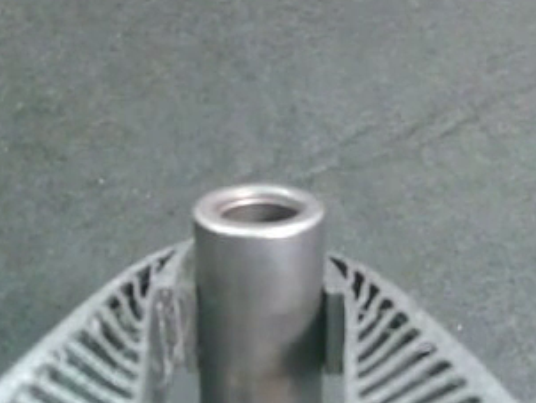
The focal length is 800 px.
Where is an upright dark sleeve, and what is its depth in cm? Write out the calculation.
Location: (258, 322)
Opposite edges: (198, 320), (322, 315)
Size in the image = √((322 − 198)² + (320 − 315)²) = 124 px
True size ≈ 1.9 cm
Distance = focal length × true size / size in the image = 800 × 1.9 / 124 = 12.3 cm
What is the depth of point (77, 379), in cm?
9.6
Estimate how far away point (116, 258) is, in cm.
20.4
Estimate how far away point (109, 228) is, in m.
0.208
